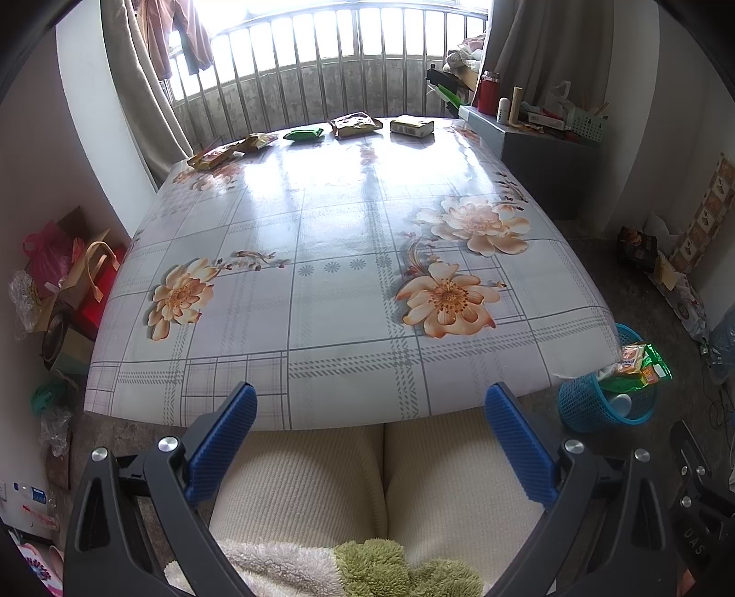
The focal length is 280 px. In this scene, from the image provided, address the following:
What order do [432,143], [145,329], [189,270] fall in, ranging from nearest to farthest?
1. [145,329]
2. [189,270]
3. [432,143]

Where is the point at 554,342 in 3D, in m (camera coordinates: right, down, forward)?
(0.154, 0.028, 0.196)

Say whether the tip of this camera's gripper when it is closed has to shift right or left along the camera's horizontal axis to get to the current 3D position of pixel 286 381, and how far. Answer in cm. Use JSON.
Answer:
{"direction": "left", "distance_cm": 5.9}

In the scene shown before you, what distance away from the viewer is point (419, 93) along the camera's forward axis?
1608 mm

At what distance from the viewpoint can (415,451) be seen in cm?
19.7

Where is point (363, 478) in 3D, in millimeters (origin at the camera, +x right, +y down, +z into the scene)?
(-3, 136, 198)

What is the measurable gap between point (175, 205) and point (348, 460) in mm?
477

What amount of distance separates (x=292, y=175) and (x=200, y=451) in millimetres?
409

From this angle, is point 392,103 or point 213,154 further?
point 392,103

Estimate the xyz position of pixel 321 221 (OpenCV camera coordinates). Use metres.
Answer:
(-0.051, -0.099, 0.306)

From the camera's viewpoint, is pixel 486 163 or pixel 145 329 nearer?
pixel 145 329

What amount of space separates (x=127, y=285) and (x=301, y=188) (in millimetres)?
278

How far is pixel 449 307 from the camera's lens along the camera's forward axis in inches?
8.86

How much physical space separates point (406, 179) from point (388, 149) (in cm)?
11.8

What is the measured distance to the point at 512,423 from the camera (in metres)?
0.082

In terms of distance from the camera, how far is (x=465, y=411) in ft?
0.636

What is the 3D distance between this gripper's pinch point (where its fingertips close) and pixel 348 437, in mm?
96

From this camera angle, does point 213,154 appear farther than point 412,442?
Yes

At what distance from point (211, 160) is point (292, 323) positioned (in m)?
0.467

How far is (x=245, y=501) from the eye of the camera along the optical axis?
0.162 metres

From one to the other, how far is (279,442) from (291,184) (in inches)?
13.18

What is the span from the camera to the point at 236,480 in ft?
0.576

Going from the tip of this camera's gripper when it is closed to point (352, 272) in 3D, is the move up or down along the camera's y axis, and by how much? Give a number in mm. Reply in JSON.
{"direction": "up", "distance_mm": 69}

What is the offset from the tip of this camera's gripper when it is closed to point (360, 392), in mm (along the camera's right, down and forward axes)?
(-4, 23, 60)

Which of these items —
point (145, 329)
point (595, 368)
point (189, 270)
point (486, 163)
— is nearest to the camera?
point (595, 368)

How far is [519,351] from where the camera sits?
19.6 centimetres

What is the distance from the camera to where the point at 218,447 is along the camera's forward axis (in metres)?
0.074
